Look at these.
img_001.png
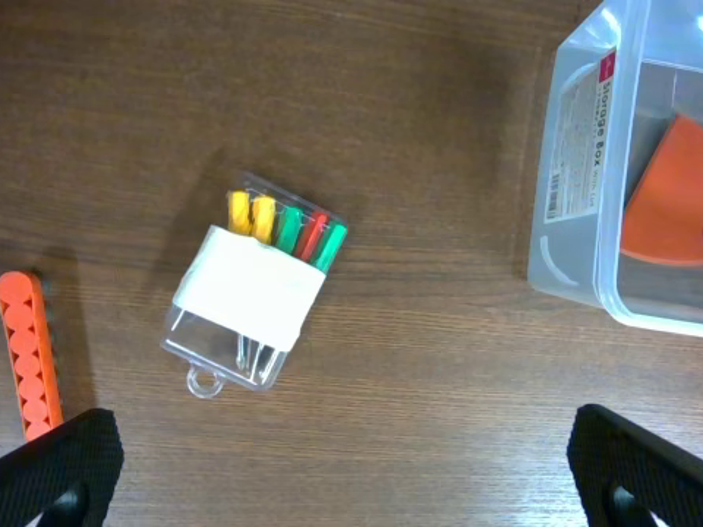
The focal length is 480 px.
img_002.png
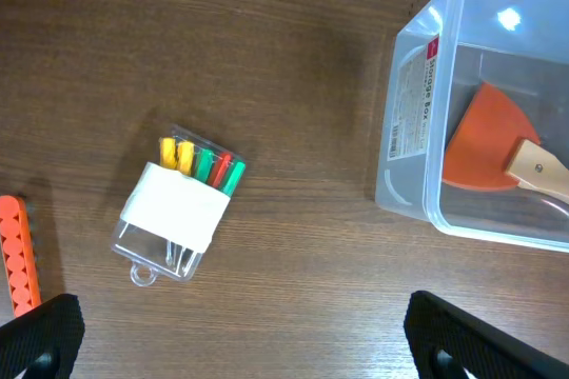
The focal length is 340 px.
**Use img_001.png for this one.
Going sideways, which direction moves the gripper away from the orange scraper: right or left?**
Left

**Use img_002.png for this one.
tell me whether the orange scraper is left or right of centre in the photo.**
Right

